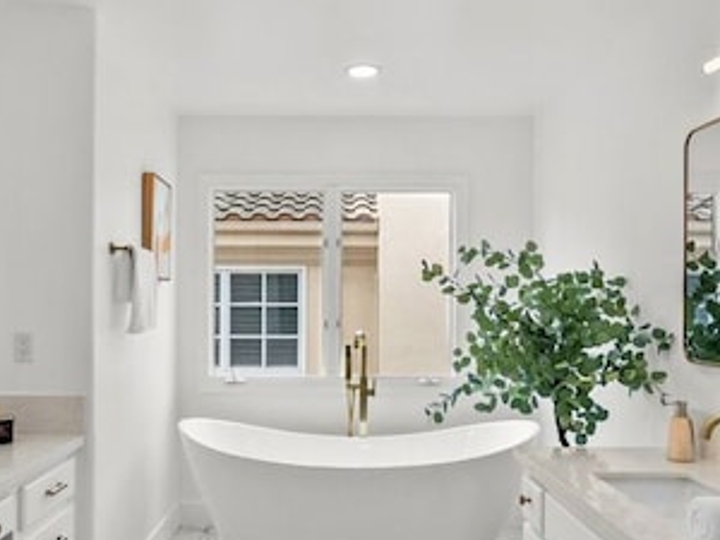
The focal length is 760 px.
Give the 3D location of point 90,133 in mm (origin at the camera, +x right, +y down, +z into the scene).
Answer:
(-1021, -512, 2831)

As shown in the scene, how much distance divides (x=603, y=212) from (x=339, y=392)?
185cm

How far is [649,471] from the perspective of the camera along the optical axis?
2312 millimetres

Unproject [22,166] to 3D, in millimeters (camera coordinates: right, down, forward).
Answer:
(-1278, -388, 2822)

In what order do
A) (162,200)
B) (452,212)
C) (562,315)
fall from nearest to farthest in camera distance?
(562,315) → (162,200) → (452,212)

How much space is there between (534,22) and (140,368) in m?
2.27

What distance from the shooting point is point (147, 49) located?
10.8ft

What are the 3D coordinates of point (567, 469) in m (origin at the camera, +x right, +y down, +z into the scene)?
(0.63, 0.61, 2.35)

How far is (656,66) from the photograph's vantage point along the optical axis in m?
2.88

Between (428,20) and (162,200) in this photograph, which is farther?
(162,200)

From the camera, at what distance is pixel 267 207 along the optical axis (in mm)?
4612

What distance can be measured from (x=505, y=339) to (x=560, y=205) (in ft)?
4.87

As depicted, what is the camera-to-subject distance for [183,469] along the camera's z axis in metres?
4.40

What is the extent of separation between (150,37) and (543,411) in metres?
2.78

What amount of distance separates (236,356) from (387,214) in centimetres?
133

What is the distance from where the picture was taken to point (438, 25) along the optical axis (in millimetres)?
3092

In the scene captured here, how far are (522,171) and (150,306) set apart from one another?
238cm

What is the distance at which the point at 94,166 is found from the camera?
2.84m

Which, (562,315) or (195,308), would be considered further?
(195,308)

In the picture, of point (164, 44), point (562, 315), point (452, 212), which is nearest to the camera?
point (562, 315)

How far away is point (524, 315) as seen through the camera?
2824 mm

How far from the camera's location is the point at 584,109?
3.65 m

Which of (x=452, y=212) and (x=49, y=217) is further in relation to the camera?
(x=452, y=212)
